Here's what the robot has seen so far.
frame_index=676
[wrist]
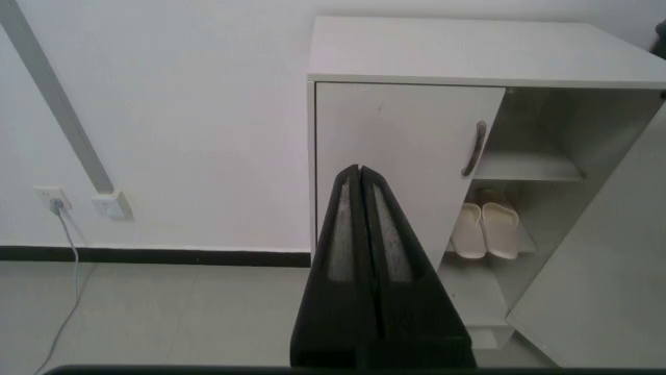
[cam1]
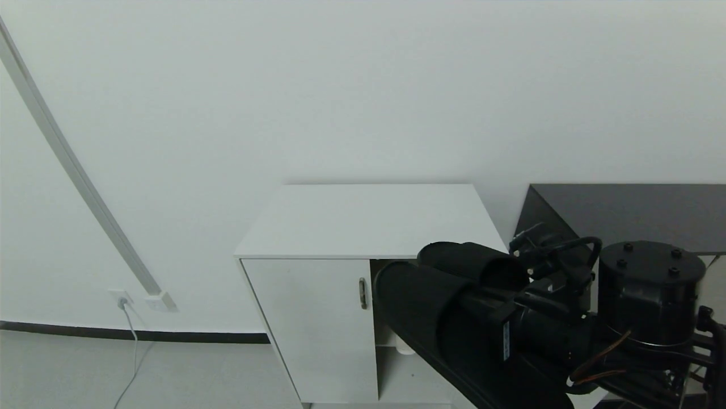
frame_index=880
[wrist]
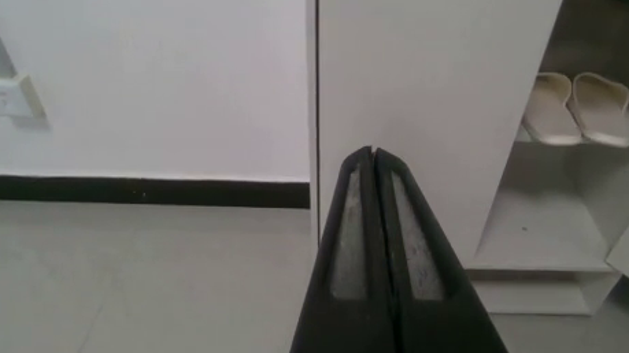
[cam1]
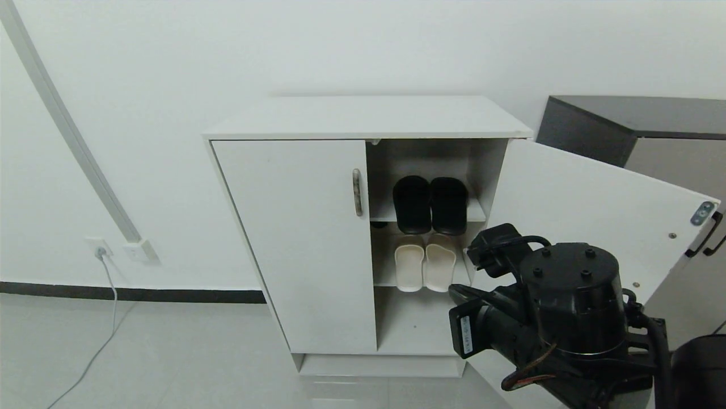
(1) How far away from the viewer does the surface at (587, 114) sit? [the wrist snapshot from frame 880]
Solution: 626 mm
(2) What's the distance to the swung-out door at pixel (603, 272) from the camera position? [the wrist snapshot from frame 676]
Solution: 601 mm
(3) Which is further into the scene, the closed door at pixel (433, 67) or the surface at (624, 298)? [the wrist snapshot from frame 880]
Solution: The surface at (624, 298)
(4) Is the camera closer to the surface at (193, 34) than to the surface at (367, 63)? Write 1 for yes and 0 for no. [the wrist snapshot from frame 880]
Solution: 0
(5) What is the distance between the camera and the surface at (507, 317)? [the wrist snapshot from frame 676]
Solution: 824 mm
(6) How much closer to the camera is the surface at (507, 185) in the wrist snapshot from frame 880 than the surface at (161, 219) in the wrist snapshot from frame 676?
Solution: 135 mm
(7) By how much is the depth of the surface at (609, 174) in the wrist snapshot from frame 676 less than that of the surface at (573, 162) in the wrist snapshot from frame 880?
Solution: 287 mm
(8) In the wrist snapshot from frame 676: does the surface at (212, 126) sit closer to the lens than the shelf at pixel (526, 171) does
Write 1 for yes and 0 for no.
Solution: 0
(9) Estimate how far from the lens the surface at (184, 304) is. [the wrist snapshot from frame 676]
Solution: 997 mm
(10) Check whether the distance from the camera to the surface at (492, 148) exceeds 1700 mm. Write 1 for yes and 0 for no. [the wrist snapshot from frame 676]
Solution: 0
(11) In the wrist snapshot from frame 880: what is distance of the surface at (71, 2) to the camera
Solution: 732 mm
